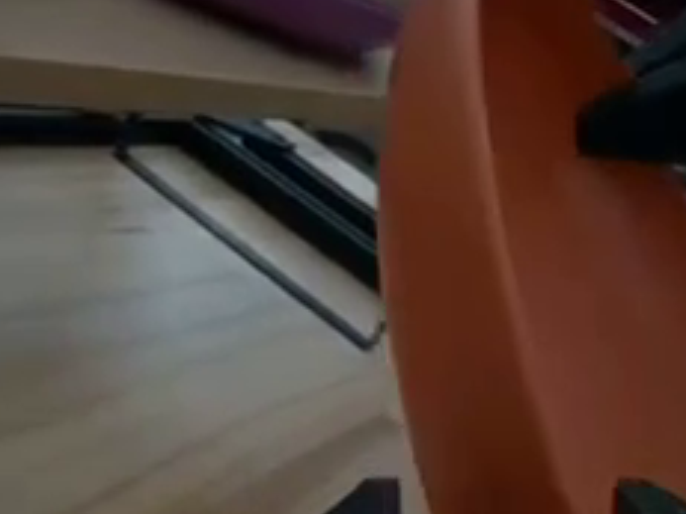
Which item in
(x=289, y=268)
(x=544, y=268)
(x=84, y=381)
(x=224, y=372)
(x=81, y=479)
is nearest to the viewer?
(x=544, y=268)

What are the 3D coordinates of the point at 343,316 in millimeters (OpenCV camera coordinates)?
(1, 35, 552)

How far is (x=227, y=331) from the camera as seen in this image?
0.475 meters

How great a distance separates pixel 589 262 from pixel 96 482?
194 millimetres

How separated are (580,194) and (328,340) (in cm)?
28.7

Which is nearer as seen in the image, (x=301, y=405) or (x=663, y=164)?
(x=663, y=164)

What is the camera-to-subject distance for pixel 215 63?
29.8 cm

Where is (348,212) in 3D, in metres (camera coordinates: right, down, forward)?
(0.006, -0.028, 0.658)

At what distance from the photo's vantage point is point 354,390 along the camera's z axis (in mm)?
482

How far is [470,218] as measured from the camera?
0.115 meters

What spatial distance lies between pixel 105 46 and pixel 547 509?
196 mm

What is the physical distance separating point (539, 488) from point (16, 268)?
1.216ft

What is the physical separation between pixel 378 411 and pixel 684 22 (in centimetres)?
26.0

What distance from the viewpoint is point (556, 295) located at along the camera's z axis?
0.216 m

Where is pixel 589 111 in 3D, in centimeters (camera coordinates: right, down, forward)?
(6.5, -3.8, 25.4)

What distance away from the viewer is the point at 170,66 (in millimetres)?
274

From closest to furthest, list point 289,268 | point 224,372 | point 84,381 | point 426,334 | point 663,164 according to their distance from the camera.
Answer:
point 426,334 < point 663,164 < point 84,381 < point 224,372 < point 289,268

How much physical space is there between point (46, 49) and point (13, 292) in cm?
20.5

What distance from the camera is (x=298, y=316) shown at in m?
0.528

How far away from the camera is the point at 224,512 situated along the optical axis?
353 millimetres

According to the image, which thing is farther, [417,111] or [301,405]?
[301,405]

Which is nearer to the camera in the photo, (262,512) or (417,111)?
(417,111)

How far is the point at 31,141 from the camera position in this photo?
1.839 feet
